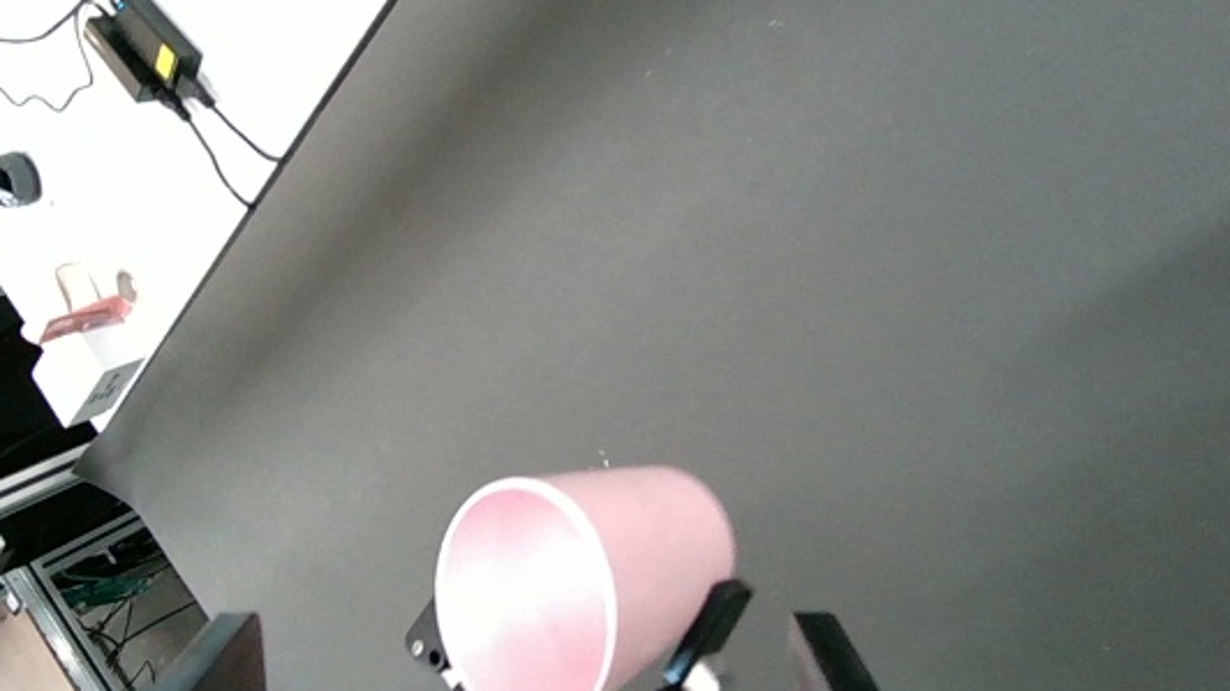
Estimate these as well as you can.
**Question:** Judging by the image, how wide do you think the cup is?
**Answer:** about 83 millimetres

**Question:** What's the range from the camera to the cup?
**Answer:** about 346 millimetres

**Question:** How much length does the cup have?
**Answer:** about 118 millimetres

